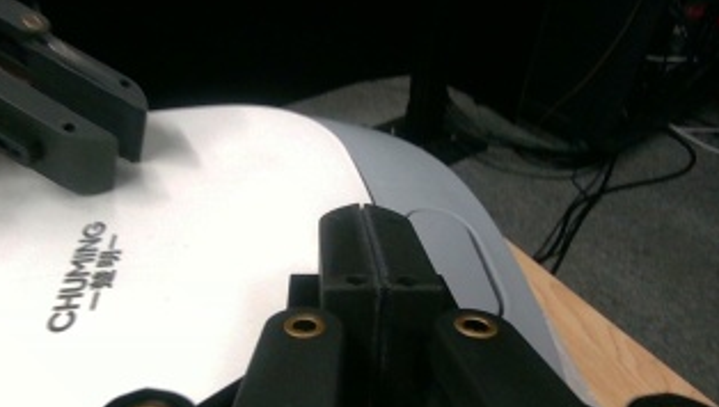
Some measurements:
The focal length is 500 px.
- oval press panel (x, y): 449,254
